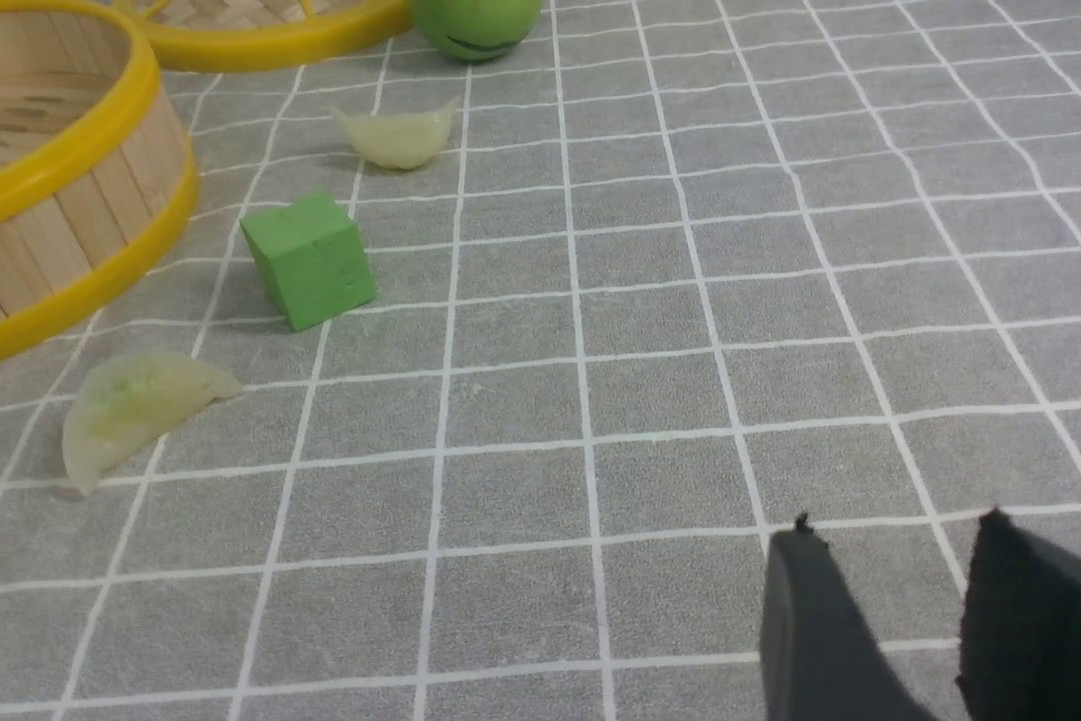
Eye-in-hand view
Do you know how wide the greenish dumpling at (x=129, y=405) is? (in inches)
My estimate is 1.2 in.

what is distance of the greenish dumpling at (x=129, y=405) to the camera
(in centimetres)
30.8 cm from the camera.

